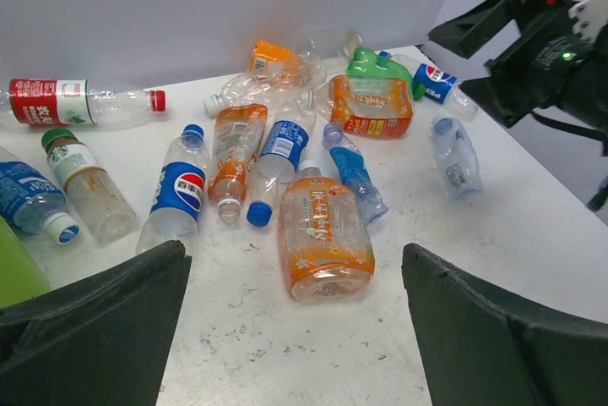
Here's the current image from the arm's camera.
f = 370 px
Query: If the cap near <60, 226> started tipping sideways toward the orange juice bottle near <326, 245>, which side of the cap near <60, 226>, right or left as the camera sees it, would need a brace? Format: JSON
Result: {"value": "right"}
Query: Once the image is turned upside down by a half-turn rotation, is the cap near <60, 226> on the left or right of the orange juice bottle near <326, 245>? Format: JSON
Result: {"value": "right"}
